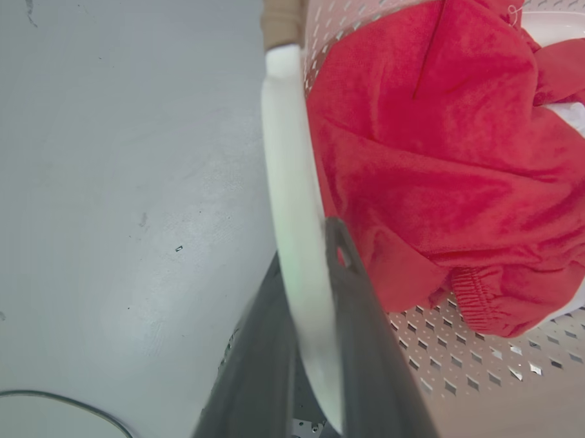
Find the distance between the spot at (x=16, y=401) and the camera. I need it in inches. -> Its depth is about 16.8in.
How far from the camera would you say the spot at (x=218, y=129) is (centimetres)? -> 43.7cm, roughly.
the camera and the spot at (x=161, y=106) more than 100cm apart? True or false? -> False.
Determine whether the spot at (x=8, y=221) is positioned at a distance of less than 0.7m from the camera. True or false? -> True.
